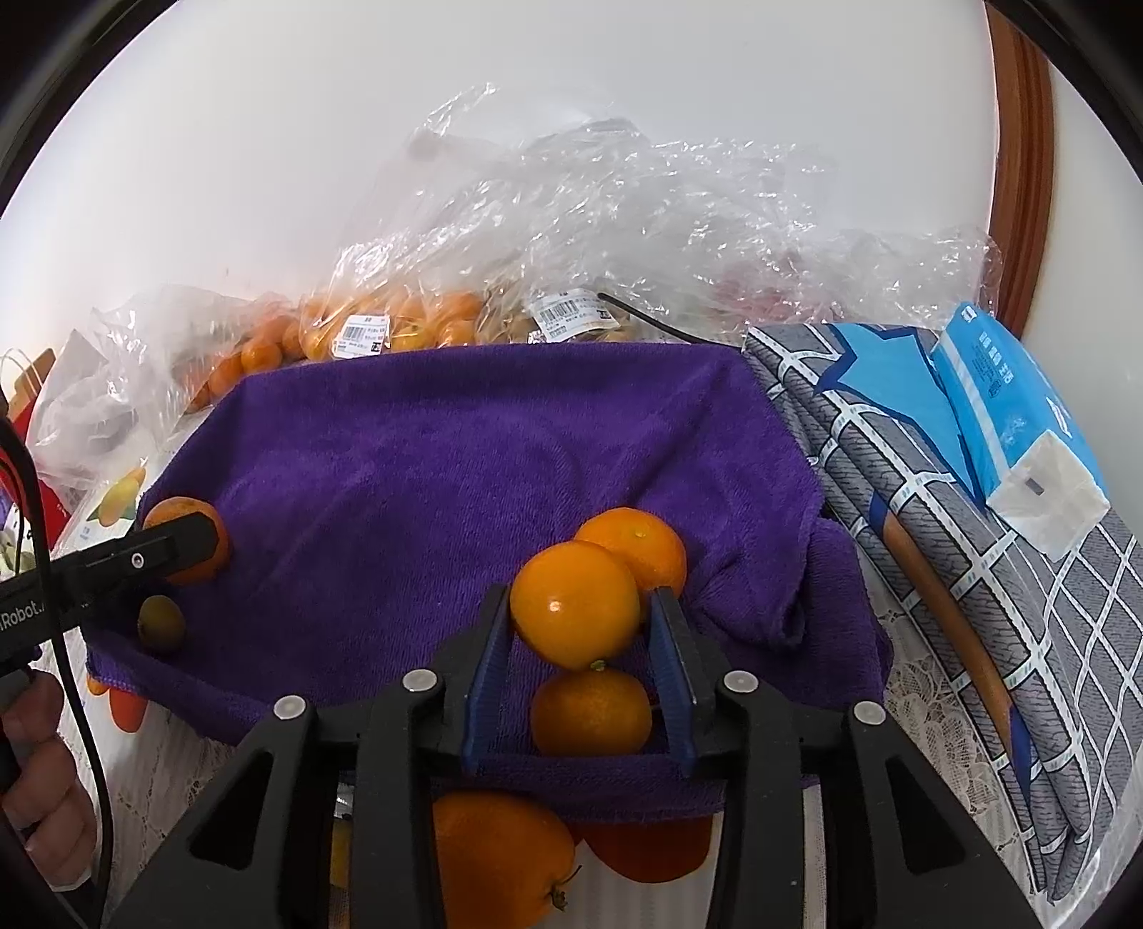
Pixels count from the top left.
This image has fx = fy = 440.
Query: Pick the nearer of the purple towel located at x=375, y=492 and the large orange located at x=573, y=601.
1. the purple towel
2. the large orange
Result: 2
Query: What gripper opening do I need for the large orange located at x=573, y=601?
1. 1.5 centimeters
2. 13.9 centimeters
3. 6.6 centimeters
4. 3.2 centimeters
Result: 4
